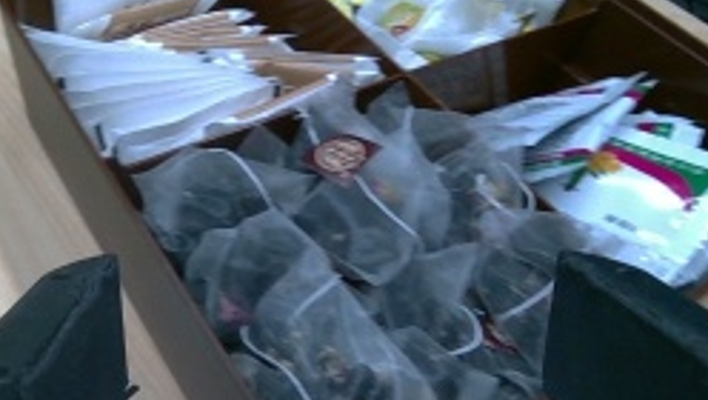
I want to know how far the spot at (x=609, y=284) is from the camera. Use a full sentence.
Seen from the camera, the spot at (x=609, y=284) lies at a depth of 3.5 in.
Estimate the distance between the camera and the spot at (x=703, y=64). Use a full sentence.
The picture puts the spot at (x=703, y=64) at a depth of 11.4 in.
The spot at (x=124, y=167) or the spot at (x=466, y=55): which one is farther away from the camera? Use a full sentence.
Measured from the camera, the farther of the spot at (x=124, y=167) and the spot at (x=466, y=55) is the spot at (x=466, y=55).
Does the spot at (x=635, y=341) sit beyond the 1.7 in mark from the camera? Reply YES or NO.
YES.
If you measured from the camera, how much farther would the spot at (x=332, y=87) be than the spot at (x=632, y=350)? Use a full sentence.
Taking the spot at (x=632, y=350) as the reference, the spot at (x=332, y=87) is farther away by 5.9 in.
